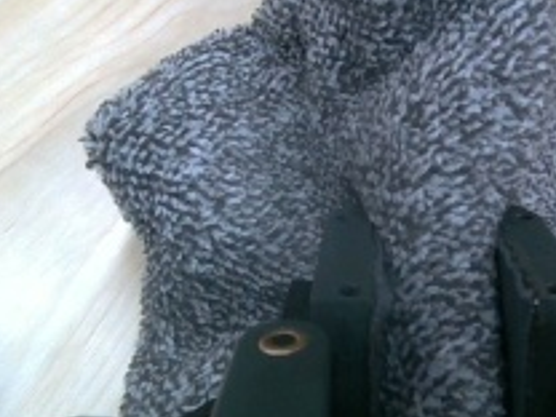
In this image, which is closer: the spot at (220, 60) or the spot at (506, 306)?

spot at (506, 306)

Estimate the distance between the camera and the spot at (378, 236). In cm, please.

8.5

Let me know the depth of the spot at (490, 327). In cm, please.

7.5

